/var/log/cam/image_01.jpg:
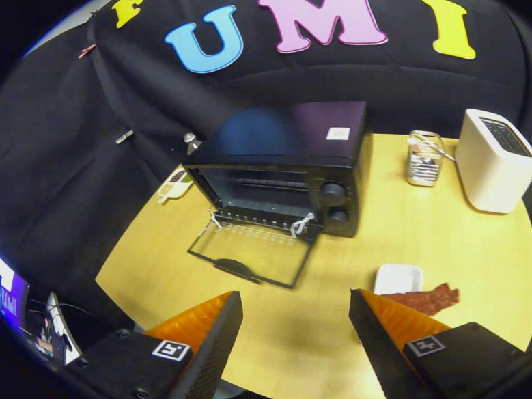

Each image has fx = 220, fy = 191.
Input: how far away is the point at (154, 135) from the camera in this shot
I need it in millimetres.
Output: Approx. 946 mm.
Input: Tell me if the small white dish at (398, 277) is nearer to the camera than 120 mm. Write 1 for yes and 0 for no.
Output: 0
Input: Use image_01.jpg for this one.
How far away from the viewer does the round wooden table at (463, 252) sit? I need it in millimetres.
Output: Approx. 269 mm.
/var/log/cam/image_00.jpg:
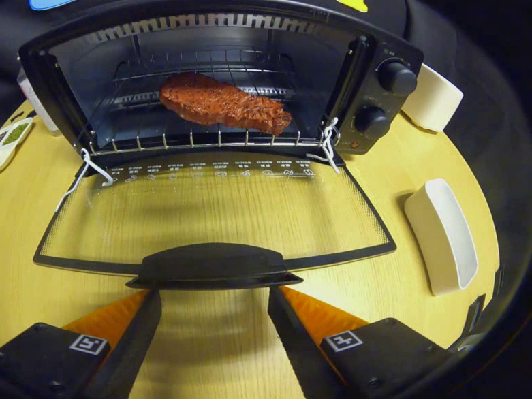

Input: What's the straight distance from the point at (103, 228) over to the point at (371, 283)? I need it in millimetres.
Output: Approx. 263 mm.
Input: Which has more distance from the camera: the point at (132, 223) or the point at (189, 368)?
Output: The point at (132, 223).
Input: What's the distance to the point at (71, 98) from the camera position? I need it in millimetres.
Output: Approx. 116 mm.
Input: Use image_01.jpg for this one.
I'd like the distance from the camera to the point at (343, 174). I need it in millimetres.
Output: Approx. 274 mm.
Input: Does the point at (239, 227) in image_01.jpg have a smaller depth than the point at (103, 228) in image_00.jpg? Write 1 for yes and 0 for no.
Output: 0
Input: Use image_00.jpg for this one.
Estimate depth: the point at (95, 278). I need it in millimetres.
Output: Approx. 143 mm.
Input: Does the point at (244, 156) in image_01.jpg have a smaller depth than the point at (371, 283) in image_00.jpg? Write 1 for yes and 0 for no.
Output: 0
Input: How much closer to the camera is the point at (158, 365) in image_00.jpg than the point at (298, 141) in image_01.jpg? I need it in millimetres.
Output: 217 mm.
